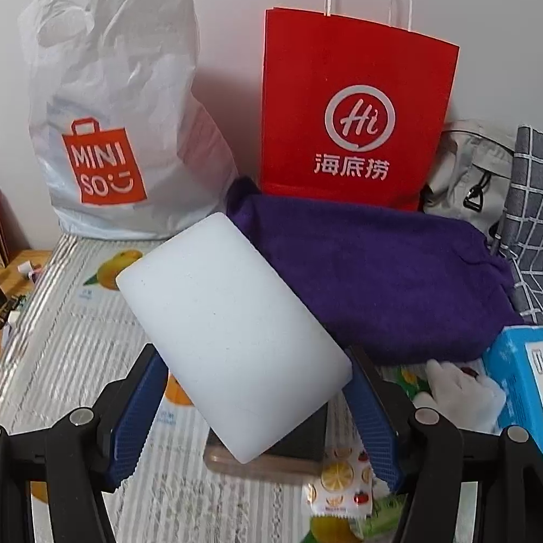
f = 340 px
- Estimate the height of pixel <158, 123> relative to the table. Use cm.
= 16.9
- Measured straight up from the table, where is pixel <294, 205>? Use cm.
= 3.2
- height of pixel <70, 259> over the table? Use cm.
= 0.0
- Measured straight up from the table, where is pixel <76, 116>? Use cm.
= 18.4
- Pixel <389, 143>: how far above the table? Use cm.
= 13.0
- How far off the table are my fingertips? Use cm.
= 16.7
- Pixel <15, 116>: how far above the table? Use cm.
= 13.0
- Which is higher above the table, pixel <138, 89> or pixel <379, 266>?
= pixel <138, 89>
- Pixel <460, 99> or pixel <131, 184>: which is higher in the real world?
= pixel <460, 99>
